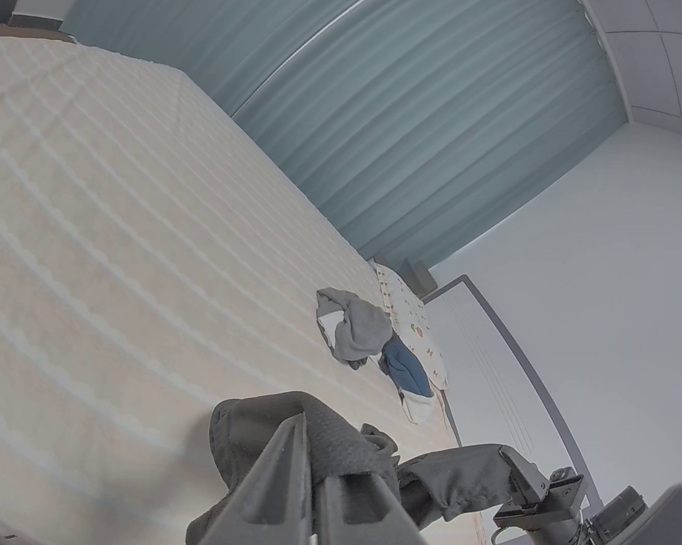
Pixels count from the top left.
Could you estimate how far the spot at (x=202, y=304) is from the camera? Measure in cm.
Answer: 37.3 centimeters
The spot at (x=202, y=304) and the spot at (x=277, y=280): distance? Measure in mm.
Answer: 246 millimeters
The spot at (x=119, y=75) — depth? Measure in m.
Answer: 0.499 meters
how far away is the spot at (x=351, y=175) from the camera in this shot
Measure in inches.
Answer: 63.3 inches
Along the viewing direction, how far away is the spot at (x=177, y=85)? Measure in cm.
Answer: 82.5 centimeters
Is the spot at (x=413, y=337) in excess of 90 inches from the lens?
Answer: No
